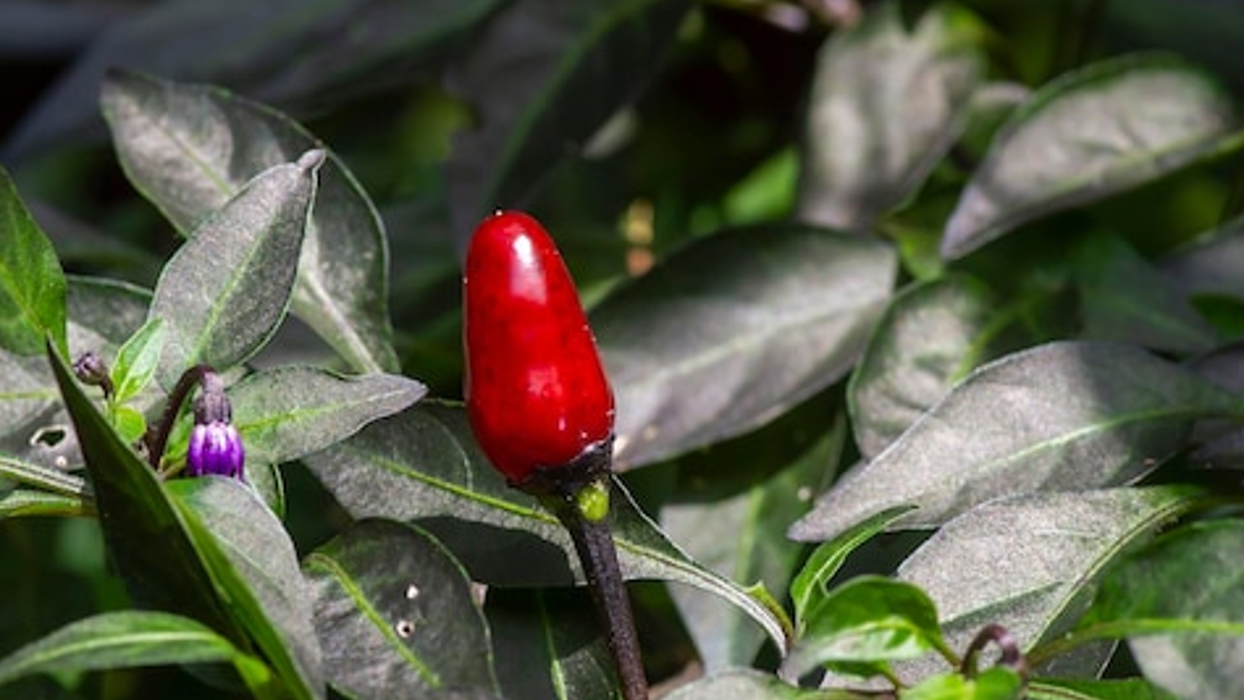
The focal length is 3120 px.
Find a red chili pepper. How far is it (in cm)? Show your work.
Location: (528, 352)
Edge pixels: (502, 213), (552, 473)
Apparent span = √((552 − 502)² + (473 − 213)²) = 265 px
True span ≈ 2.4 cm
Depth = focal length × true span ÷ apparent span = 3120 × 2.4 ÷ 265 = 28.3 cm
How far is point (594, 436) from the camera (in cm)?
28.5
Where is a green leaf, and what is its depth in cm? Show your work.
Location: (499, 512)
Edge pixels: (326, 449), (783, 617)
Apparent span = √((783 − 326)² + (617 − 449)²) = 487 px
True span ≈ 4.7 cm
Depth = focal length × true span ÷ apparent span = 3120 × 4.7 ÷ 487 = 30.1 cm
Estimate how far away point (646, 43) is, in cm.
41.3
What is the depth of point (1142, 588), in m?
0.26
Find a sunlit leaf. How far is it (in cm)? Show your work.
Location: (1027, 436)
Edge pixels: (791, 530), (1216, 389)
Apparent span = √((1216 − 791)² + (530 − 389)²) = 448 px
True span ≈ 4.5 cm
Depth = focal length × true span ÷ apparent span = 3120 × 4.5 ÷ 448 = 31.3 cm
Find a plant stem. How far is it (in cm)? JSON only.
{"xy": [610, 604], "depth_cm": 28.6}
